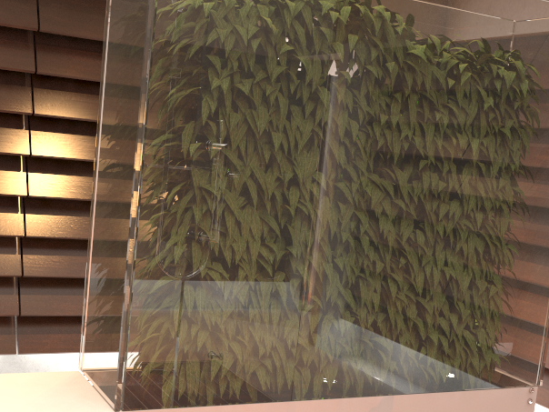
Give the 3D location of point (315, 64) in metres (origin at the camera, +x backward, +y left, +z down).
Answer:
(-2.11, -0.11, -0.37)

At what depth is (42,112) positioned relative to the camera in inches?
146

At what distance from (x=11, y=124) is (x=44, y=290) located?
0.81 meters

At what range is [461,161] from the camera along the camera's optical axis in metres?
2.38

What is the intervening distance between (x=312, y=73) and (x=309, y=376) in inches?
32.4

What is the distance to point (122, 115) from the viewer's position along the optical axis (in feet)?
6.62

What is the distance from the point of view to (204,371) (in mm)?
2063

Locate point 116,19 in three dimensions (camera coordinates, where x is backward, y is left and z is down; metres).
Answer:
(-2.10, 0.41, -0.48)

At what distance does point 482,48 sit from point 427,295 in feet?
2.39

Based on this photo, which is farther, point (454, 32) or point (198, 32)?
point (454, 32)

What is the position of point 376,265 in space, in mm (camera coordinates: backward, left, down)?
(-2281, -288, 167)

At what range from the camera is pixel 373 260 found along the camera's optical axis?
7.46 feet

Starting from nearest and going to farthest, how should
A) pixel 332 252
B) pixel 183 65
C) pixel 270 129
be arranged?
1. pixel 183 65
2. pixel 270 129
3. pixel 332 252

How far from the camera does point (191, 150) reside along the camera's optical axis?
6.49ft

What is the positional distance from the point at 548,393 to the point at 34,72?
9.46 ft

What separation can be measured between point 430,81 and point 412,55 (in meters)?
0.10

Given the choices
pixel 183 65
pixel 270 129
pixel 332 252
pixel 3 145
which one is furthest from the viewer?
pixel 3 145

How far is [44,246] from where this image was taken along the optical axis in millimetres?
3850

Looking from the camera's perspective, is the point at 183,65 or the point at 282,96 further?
the point at 282,96

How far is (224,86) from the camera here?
2.00 metres

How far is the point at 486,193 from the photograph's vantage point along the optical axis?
8.00ft

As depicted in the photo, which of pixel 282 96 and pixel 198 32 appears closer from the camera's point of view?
pixel 198 32

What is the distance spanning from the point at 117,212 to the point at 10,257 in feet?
6.39
